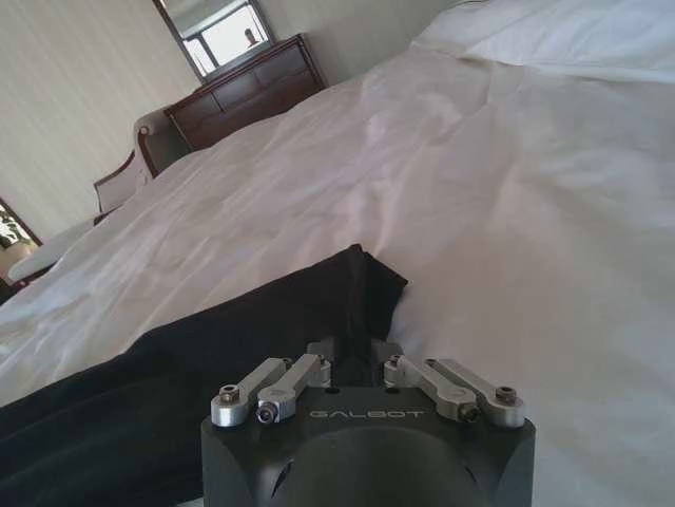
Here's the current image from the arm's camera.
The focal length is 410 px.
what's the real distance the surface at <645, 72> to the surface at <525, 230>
About 23.3 cm.
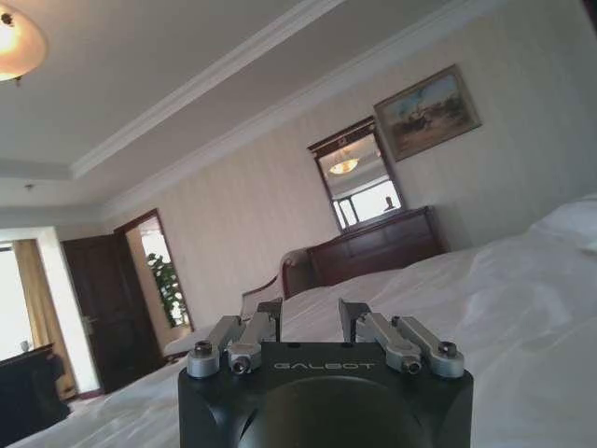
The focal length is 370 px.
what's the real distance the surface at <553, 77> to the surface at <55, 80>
About 385.4 cm.
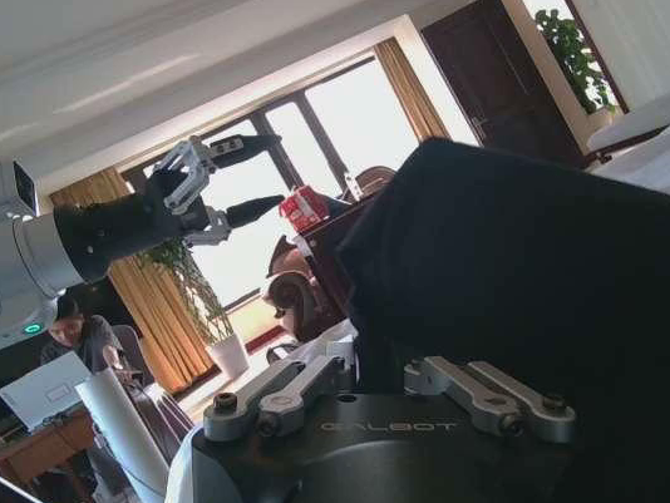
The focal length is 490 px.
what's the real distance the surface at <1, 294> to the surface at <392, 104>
About 533.5 cm.
